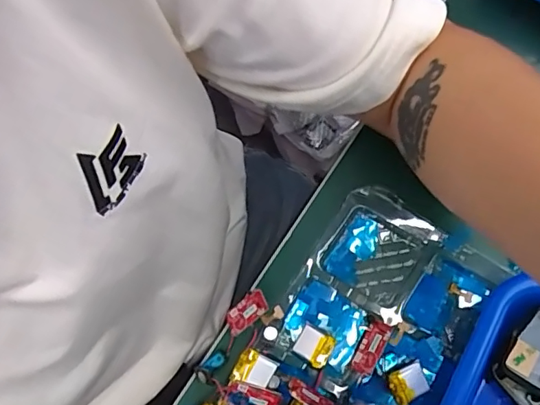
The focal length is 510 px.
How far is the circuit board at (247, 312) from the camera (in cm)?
28.3
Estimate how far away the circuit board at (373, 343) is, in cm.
28.0
